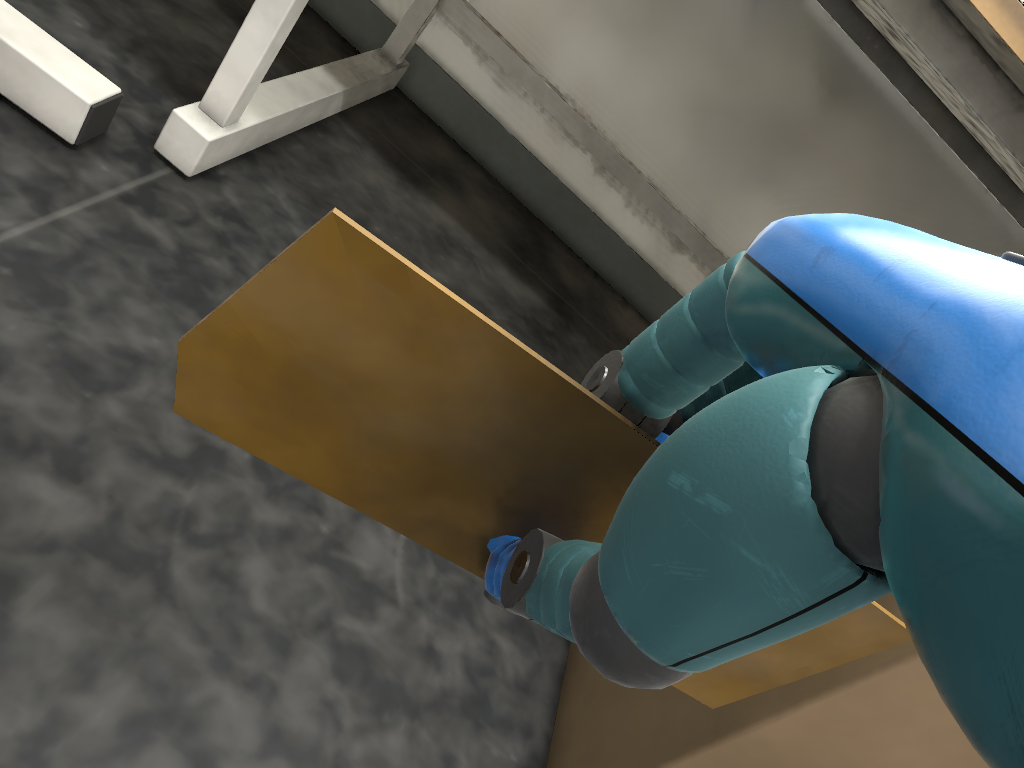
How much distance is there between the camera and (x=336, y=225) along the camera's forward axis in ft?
0.380

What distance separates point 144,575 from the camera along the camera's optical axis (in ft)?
2.062

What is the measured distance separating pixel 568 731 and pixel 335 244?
0.780 metres

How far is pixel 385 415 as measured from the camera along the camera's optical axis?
144 millimetres

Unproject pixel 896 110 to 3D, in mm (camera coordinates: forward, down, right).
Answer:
(1466, -540, 759)

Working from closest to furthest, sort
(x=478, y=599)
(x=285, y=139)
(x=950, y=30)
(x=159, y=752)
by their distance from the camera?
(x=159, y=752) < (x=950, y=30) < (x=478, y=599) < (x=285, y=139)

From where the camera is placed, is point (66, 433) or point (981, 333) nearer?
point (981, 333)

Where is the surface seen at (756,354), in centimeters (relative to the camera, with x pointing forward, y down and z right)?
(11.3, -0.4, 3.7)

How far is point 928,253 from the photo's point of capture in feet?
0.301

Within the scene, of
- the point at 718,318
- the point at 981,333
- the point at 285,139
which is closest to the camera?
the point at 981,333

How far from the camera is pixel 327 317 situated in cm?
12.9

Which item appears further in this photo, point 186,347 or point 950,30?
point 950,30

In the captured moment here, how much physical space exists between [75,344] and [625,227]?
1.237 meters

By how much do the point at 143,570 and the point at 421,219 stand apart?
0.862m

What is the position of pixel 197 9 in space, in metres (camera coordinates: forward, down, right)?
(1.278, -0.644, -0.541)

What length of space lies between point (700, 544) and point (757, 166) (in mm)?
1638

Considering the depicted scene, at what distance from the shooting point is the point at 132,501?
662mm

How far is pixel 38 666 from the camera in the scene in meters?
0.539

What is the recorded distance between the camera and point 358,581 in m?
0.769

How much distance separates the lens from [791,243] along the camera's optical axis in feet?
0.376

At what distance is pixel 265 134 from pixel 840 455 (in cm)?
116.5

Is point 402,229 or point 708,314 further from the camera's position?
point 402,229

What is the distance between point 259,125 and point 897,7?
2.635ft
